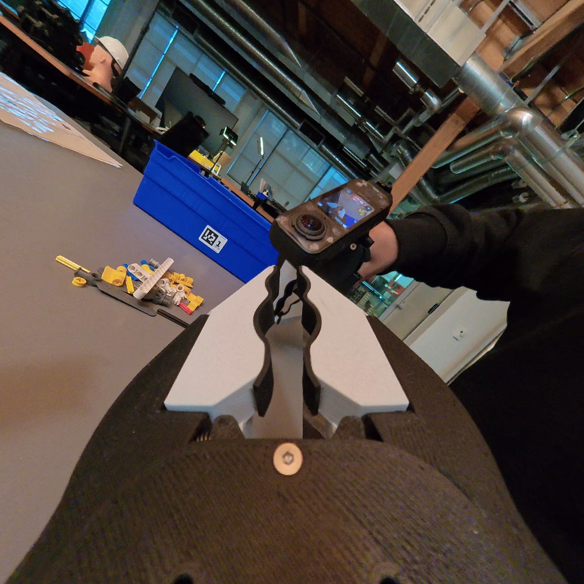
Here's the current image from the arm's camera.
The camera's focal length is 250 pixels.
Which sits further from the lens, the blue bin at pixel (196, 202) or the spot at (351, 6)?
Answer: the spot at (351, 6)
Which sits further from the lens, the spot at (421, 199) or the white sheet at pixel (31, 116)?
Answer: the spot at (421, 199)
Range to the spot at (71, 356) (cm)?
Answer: 13.8 cm
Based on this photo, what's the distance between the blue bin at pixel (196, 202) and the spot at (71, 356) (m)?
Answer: 0.311 m
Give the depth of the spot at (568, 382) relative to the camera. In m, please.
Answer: 0.195 m
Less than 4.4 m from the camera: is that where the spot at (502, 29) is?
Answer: yep
